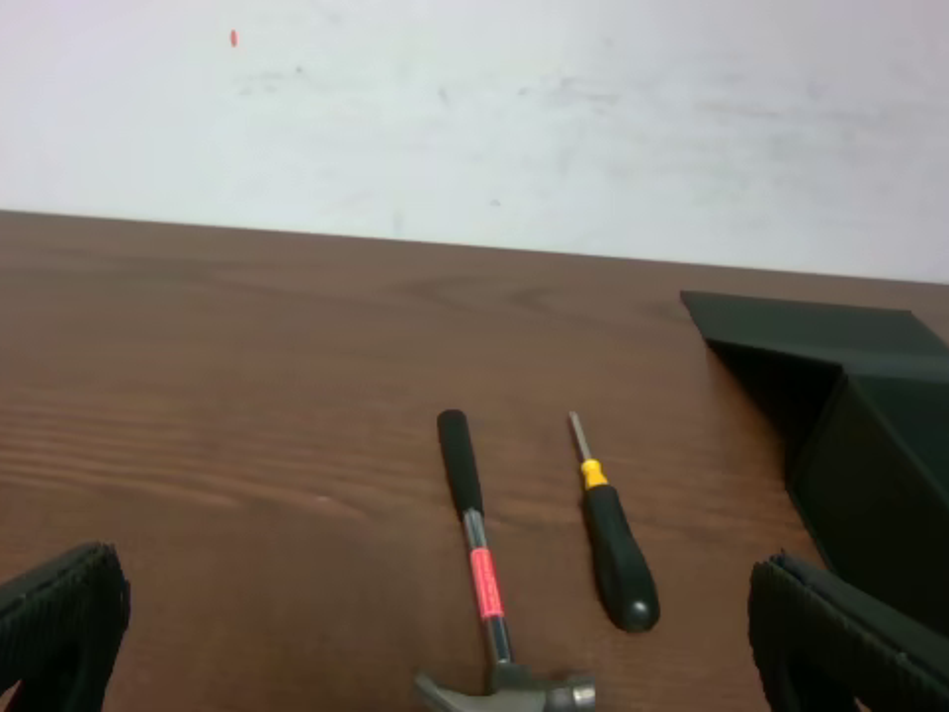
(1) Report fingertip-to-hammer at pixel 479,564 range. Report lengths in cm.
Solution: I'd put it at 19.8 cm.
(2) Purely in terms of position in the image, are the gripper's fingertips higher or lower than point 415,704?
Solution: The gripper's fingertips are higher in the image.
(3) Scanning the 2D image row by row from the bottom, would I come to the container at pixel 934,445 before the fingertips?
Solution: No.
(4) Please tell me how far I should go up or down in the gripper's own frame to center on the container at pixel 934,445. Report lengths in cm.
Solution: The gripper should go 11.3 cm down.
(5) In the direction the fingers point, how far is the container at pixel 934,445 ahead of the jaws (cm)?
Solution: 20.4 cm forward.
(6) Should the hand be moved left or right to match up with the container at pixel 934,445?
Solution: It's right for the container at pixel 934,445.
